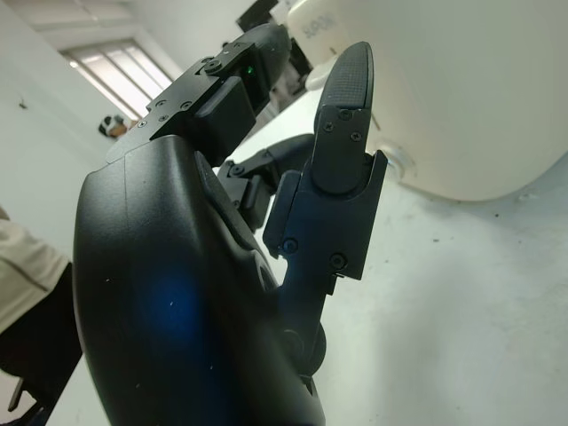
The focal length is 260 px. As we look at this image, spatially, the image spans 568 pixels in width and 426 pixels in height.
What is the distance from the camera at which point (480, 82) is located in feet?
0.35

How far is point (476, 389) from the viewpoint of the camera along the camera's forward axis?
0.10 m

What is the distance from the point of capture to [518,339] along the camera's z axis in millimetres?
97

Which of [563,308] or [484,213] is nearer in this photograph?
[563,308]

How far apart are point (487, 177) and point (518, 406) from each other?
0.10 m

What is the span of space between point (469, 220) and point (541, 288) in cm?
4.6

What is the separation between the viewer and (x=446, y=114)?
4.56 inches

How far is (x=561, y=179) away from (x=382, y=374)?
0.12 metres

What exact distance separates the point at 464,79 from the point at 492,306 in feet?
0.31

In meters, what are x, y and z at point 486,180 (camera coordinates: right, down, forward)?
(0.103, -0.012, 0.129)

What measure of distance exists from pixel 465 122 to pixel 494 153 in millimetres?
22

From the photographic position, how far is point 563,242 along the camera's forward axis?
0.348 ft

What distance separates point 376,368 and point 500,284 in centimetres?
6.6

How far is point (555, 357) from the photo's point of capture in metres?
0.09

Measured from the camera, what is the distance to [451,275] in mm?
128

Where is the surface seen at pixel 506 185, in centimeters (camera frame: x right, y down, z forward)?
(11.2, -1.0, 12.8)

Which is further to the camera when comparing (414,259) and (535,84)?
(414,259)

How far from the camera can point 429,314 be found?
4.85 inches

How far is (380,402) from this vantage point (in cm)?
11.3

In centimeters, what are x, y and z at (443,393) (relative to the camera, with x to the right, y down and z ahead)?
(6.5, 7.3, 10.1)

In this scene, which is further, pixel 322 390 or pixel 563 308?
pixel 322 390
